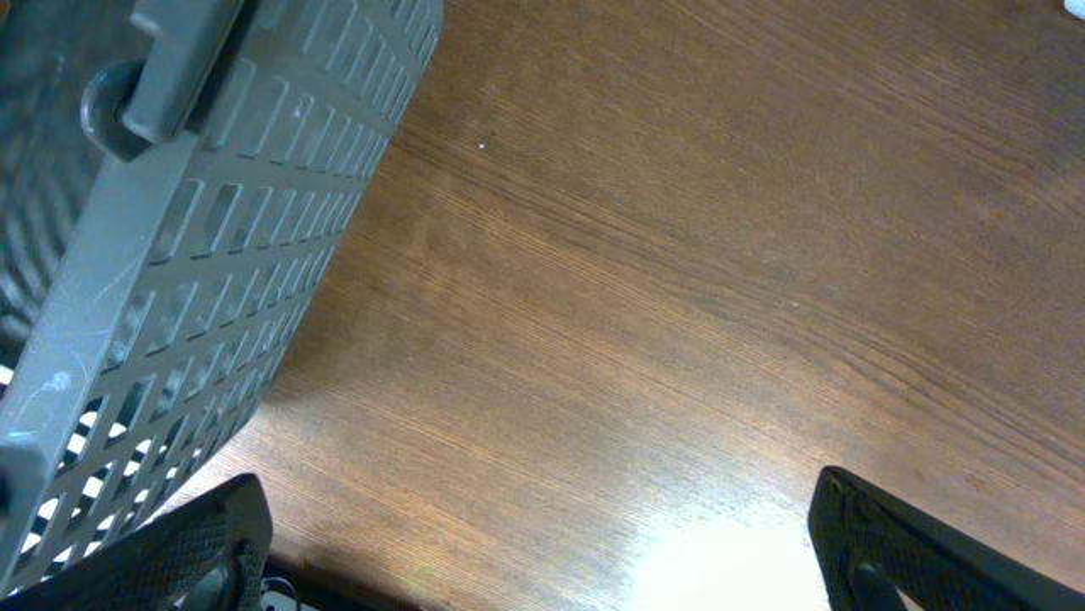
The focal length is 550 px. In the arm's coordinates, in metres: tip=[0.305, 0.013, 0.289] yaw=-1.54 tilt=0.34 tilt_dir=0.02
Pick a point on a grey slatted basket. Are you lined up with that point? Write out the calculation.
Grey slatted basket: pixel (212, 223)
Spot straight below the gripper: (543, 307)
Offset right in the image ≈ -0.110 m
Offset up in the image ≈ 0.051 m
Image right, in the arm's axes = (cos(yaw), sin(yaw)) = (cos(-1.54), sin(-1.54)) = (0.031, -1.000)
Image up, in the arm's axes = (-sin(yaw), cos(yaw)) = (1.000, 0.031)
Move = offset right * image right + offset up * image up = -0.110 * (0.031, -1.000) + 0.051 * (1.000, 0.031) = (0.048, 0.112) m
Target = tip + move = (0.305, 0.013) + (0.048, 0.112) = (0.353, 0.125) m
Length of the move = sqrt(0.048^2 + 0.112^2) = 0.122 m
Lined up (within 0.02 m)? 0.122 >= 0.02, so no
